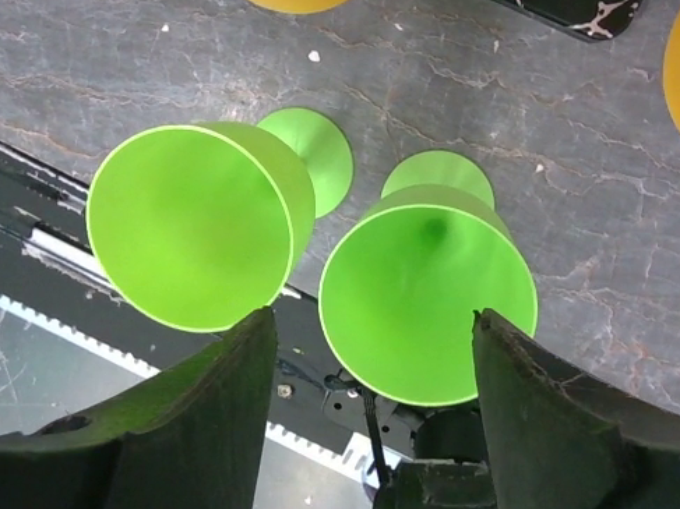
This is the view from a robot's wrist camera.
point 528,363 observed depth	4.0 inches
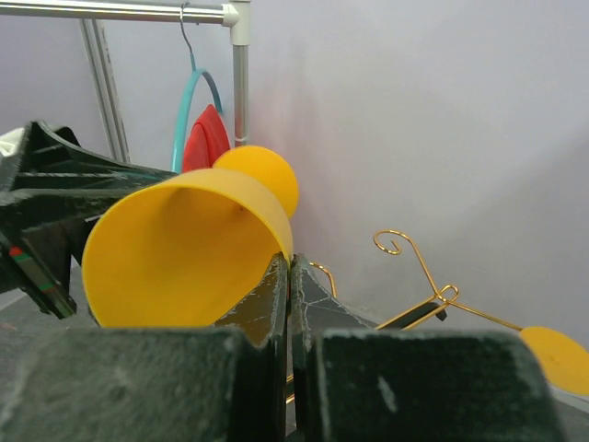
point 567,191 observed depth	18.7 inches
